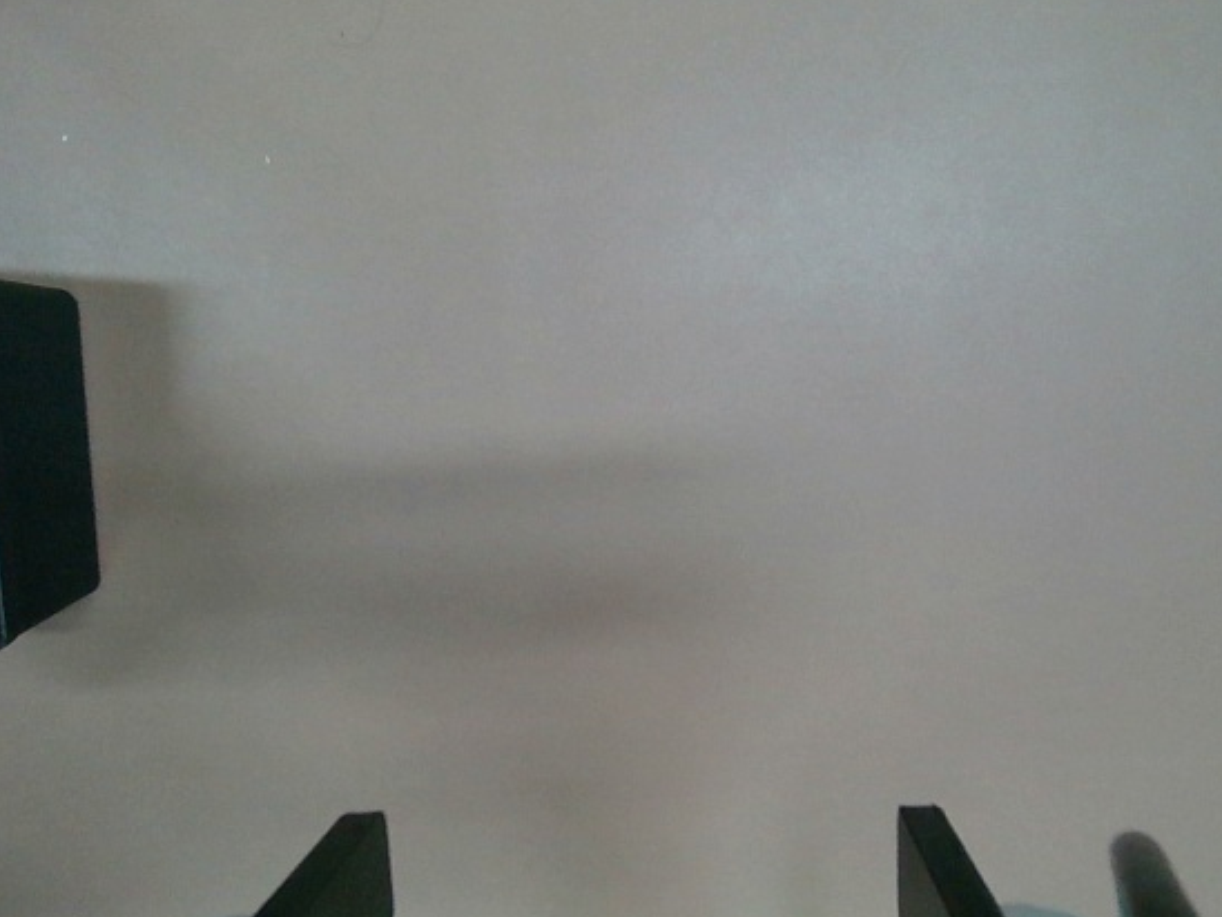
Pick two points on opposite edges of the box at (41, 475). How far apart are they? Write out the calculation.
Real span ≈ 22.1 cm
Endpoints: (41, 286), (41, 621)
Apparent span = 621 - 286 = 335 px
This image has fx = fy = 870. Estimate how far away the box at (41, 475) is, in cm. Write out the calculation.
Depth = focal length · real span / apparent span = 870 · 22.1 / 335 = 57.4 cm
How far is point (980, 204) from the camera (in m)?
0.58
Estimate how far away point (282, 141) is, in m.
0.58
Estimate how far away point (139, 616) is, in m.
0.66
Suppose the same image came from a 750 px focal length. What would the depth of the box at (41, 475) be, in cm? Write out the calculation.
Depth = focal length · real span / apparent span = 750 · 22.1 / 335 = 49.5 cm
